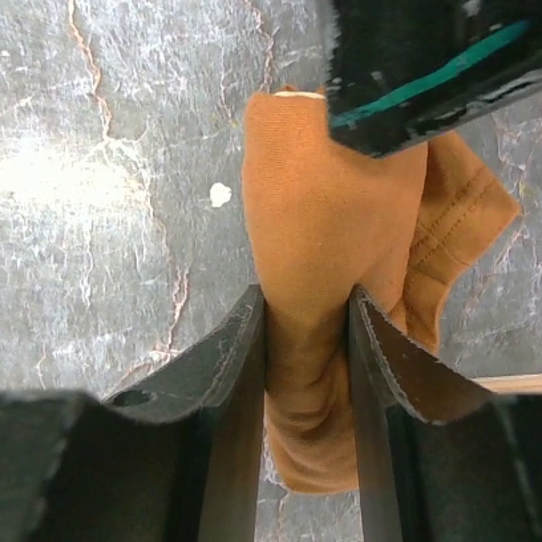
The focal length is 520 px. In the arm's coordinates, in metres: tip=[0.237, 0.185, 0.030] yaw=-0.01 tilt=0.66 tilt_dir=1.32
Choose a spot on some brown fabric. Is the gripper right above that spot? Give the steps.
Brown fabric: at (339, 218)
Spot straight below the gripper: (308, 304)
Offset right in the picture ≈ 0.003 m
Offset up in the picture ≈ 0.030 m
Picture right, in the arm's axes = (cos(yaw), sin(yaw)) = (cos(-0.01), sin(-0.01)) = (1.000, -0.010)
Picture up, in the arm's axes = (-sin(yaw), cos(yaw)) = (0.010, 1.000)
Move = offset right · picture right + offset up · picture up = 0.003 · (1.000, -0.010) + 0.030 · (0.010, 1.000) = (0.003, 0.030) m
Target = tip + move = (0.237, 0.185) + (0.003, 0.030) = (0.240, 0.215) m
Distance to move = √(0.003² + 0.030²) = 0.030 m
Lined up (within 0.02 m)? 0.030 ≥ 0.02, so no
